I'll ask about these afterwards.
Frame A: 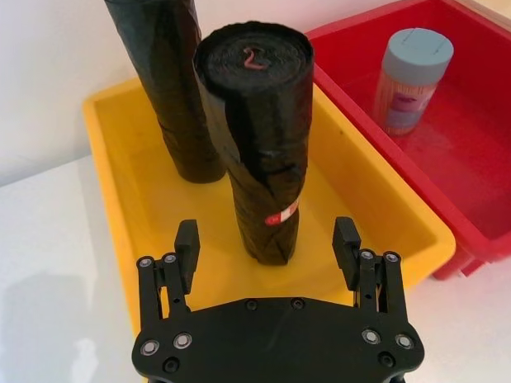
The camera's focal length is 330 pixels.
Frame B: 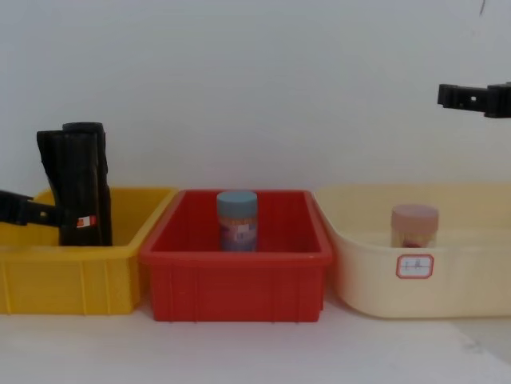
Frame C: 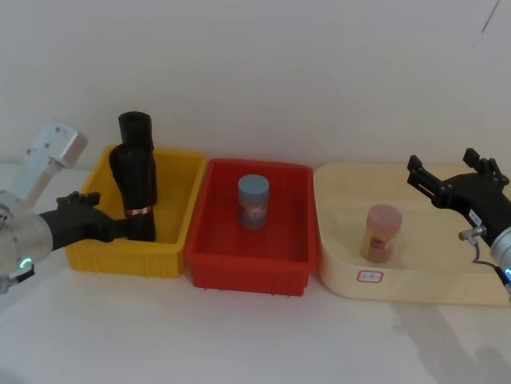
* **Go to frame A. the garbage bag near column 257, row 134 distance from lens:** 132 millimeters
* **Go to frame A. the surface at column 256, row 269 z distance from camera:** 252 millimeters
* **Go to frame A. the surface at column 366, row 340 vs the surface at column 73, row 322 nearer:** the surface at column 366, row 340
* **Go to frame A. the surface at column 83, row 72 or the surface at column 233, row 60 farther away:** the surface at column 83, row 72
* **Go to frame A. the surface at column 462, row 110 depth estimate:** 334 millimeters
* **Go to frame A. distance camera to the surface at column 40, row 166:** 320 millimeters
